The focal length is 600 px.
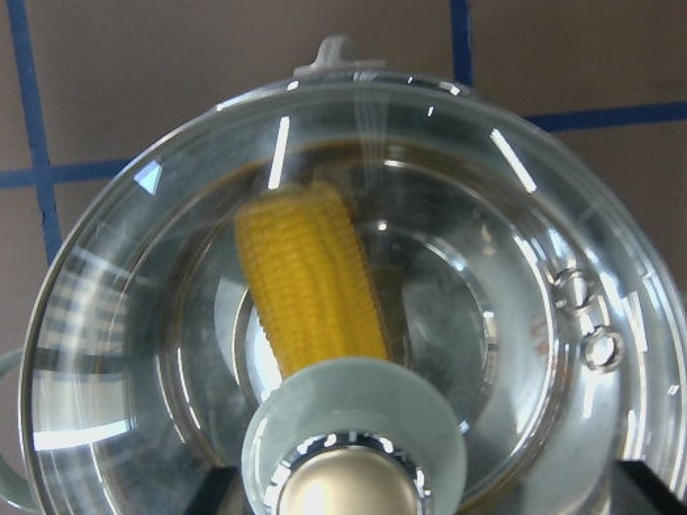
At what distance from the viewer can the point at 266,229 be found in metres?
0.245

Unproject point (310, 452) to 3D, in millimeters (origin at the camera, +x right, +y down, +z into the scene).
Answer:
(-9, 54, 167)

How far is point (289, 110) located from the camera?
0.204m

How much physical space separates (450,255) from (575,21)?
0.474 ft

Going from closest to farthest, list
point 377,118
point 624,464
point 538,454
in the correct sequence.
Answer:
point 624,464, point 377,118, point 538,454

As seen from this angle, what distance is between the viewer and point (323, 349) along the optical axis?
25.1 centimetres

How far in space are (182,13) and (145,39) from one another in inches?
0.95

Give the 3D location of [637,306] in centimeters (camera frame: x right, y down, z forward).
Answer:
(10.9, 1.8, 21.8)

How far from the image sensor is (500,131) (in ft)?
0.668

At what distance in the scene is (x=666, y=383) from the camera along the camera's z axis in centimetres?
21.4

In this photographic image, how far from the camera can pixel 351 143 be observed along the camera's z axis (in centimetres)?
22.7

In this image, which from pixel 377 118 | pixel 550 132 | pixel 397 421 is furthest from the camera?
pixel 550 132

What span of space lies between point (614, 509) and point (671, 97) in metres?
0.250

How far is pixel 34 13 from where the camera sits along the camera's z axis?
0.329 metres

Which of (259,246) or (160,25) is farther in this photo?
(160,25)

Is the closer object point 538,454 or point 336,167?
point 336,167

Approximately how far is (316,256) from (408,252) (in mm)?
58

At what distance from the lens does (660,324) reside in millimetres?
212

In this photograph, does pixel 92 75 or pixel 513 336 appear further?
pixel 92 75

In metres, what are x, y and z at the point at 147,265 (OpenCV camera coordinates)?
(-0.072, 0.003, 0.227)

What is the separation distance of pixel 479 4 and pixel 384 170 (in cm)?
13.0

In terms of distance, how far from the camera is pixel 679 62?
1.009 feet

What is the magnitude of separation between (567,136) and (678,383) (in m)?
0.155
